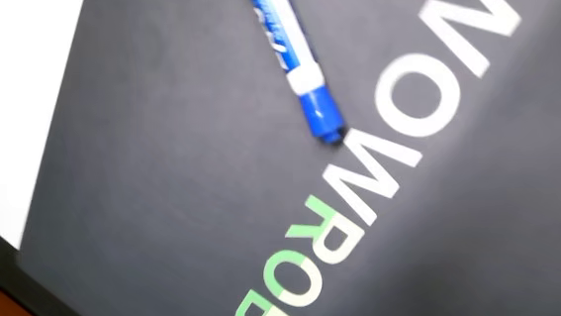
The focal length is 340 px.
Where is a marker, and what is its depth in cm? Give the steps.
Position in the image: (282, 40)
Edges: (273, 48), (303, 34)
Size in the image = √((303 - 273)² + (48 - 34)²) = 33 px
Physical size ≈ 1.6 cm
Depth = focal length · physical size / size in the image = 340 · 1.6 / 33 = 16.5 cm
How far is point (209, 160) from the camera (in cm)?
21.4
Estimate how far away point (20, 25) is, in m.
0.221
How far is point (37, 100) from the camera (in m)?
0.233
